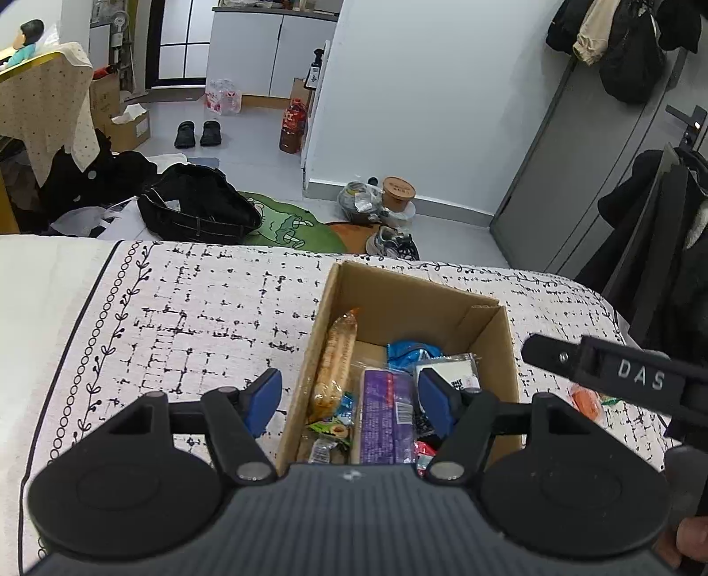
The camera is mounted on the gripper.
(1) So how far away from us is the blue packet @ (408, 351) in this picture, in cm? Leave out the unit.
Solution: 30.2
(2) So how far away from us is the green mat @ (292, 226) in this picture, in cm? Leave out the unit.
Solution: 117.0
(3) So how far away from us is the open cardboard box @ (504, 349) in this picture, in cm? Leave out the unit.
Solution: 24.9
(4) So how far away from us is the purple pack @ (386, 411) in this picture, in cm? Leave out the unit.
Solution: 23.8
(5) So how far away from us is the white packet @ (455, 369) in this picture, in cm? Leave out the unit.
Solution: 25.7
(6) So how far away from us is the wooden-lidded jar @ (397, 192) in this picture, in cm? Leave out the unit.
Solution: 121.2
